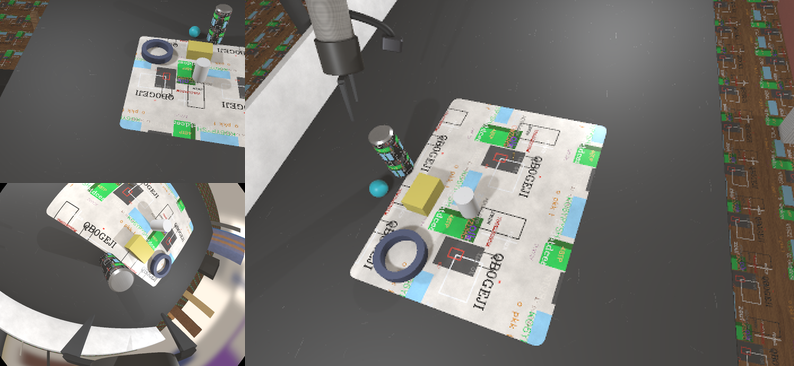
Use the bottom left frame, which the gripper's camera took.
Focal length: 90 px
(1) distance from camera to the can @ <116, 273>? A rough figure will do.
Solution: 16 cm
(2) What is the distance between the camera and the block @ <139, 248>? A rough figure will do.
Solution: 26 cm
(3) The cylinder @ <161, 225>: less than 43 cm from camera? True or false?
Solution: true
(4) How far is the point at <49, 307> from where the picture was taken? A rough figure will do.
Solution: 27 cm
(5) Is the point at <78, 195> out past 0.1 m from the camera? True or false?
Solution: true
